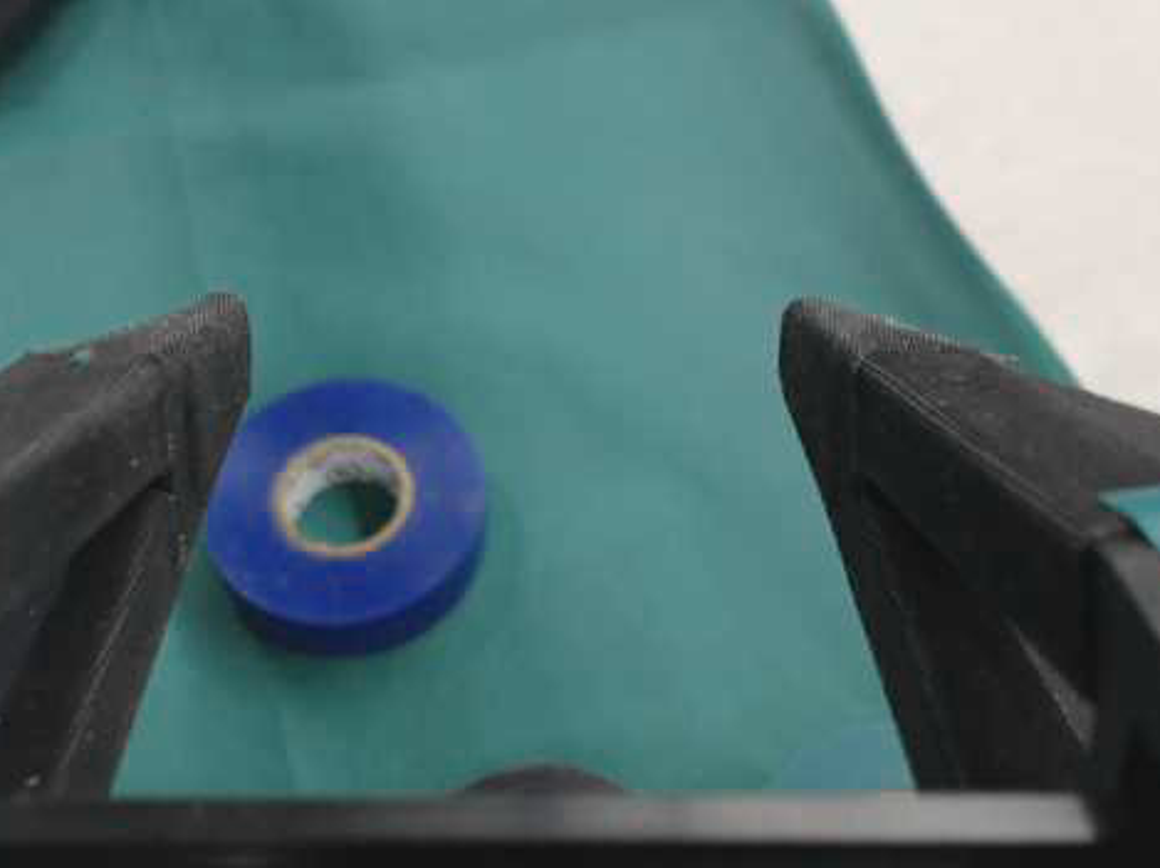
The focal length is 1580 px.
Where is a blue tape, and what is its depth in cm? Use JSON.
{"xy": [312, 597], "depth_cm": 39.8}
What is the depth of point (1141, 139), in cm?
157.5
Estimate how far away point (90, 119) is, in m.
0.54
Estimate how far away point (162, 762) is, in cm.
39.1
